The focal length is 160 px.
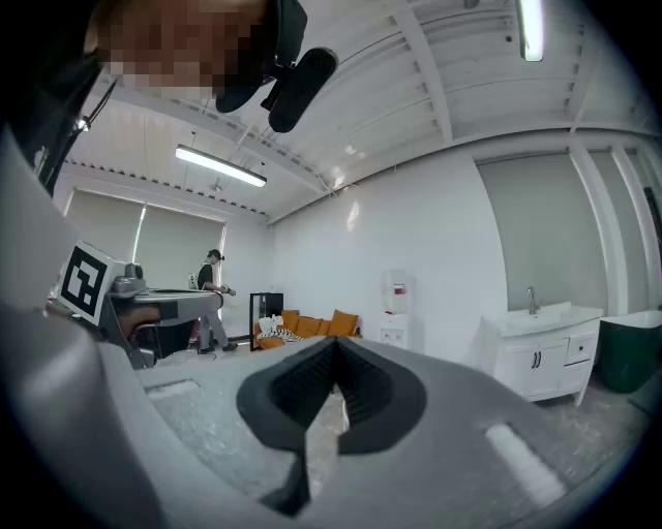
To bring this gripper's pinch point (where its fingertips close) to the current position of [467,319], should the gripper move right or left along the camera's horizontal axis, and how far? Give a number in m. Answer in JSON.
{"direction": "right", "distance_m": 1.321}

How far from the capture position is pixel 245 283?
125.61 inches

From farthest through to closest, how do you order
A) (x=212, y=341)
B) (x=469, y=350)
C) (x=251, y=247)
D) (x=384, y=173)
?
1. (x=251, y=247)
2. (x=212, y=341)
3. (x=384, y=173)
4. (x=469, y=350)

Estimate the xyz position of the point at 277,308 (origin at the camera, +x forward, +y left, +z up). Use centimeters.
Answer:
(305.8, 114.6, -90.6)

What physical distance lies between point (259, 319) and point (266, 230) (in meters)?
2.10

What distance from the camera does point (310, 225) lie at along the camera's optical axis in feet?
9.34

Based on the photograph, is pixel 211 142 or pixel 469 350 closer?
pixel 469 350

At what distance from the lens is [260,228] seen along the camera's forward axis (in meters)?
3.58

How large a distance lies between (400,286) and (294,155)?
6.947 feet

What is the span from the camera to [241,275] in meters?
3.16

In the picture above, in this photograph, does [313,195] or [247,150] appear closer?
[247,150]

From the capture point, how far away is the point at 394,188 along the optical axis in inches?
74.67

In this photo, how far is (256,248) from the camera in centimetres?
345.8

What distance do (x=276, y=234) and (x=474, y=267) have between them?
3.68m

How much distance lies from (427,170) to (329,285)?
6.823ft

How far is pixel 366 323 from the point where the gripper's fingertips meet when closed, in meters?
2.02

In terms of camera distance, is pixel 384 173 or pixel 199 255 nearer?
pixel 384 173

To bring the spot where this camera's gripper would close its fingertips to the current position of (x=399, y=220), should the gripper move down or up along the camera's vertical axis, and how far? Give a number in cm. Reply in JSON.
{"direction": "up", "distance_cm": 58.7}

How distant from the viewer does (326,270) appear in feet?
8.13

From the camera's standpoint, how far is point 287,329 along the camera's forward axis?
2.55 metres

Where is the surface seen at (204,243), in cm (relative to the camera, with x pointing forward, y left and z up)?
(278.2, 274.2, 43.9)

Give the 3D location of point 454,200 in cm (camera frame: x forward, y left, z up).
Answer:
(142.4, -132.5, 69.5)

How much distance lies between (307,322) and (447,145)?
3.10 m

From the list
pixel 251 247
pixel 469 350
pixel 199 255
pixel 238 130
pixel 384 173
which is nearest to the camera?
pixel 469 350

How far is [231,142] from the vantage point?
134.9cm

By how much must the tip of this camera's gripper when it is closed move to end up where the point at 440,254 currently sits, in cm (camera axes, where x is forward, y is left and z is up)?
(138.9, -113.2, 15.3)

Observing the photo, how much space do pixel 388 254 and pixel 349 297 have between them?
78.8 cm
